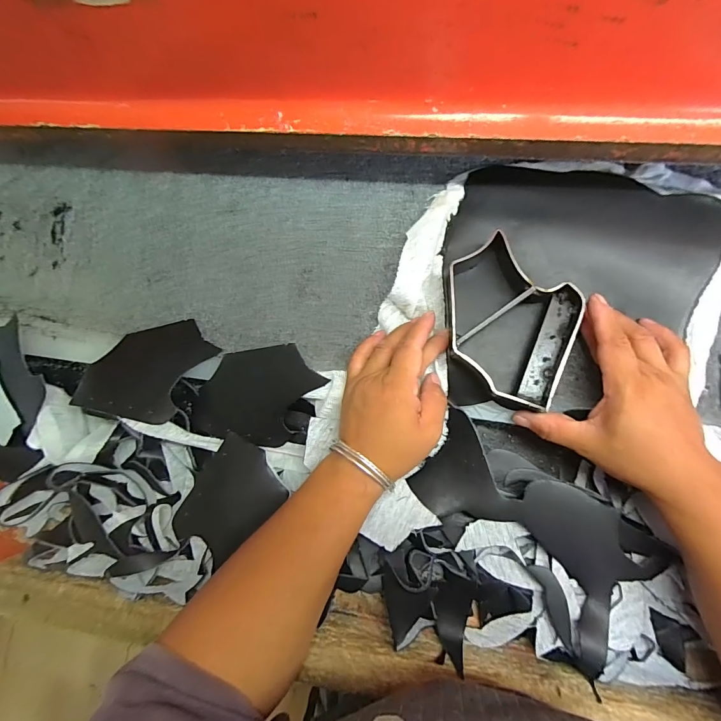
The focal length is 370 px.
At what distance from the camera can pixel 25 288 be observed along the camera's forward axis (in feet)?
1.343

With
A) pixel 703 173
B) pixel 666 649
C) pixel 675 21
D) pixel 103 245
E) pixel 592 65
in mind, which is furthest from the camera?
pixel 103 245

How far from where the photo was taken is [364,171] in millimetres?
372

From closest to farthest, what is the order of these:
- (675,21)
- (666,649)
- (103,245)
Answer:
(675,21)
(666,649)
(103,245)

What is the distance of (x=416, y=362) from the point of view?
295 millimetres

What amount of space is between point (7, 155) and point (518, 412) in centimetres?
60.4

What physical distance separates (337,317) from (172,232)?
20.5cm

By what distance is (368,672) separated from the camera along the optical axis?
0.967ft

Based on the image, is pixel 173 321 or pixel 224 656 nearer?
pixel 224 656

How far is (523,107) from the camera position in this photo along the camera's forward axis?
0.931 feet

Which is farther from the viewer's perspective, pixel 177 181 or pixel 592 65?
pixel 177 181

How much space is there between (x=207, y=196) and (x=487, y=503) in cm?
41.2

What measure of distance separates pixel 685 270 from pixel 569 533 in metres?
0.241

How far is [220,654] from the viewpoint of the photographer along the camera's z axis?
234 mm

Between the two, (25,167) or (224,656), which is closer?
(224,656)

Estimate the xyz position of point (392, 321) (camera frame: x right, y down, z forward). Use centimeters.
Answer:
(2.9, -3.7, 34.4)

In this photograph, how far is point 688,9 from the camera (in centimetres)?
20.7

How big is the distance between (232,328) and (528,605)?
366 mm

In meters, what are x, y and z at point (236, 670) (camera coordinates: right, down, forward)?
(-0.078, 0.195, 0.233)

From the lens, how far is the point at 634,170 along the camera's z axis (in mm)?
332

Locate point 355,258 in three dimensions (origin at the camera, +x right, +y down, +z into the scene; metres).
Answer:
(-0.005, -0.101, 0.366)

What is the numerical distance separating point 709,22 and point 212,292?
41.0cm

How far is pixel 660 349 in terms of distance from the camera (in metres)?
0.292
